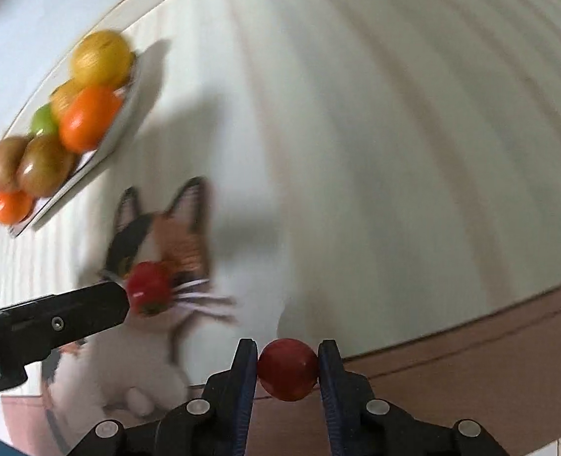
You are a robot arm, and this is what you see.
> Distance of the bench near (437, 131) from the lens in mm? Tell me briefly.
143 millimetres from the camera.
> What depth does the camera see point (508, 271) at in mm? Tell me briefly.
111 millimetres, roughly.
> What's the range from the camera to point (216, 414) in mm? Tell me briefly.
67 millimetres.
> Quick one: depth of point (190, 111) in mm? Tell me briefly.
It's roughly 217 millimetres from the lens.
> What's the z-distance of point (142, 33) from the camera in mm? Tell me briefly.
Looks like 317 millimetres.
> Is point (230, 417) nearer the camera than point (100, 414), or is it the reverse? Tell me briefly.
The closer one is point (230, 417).
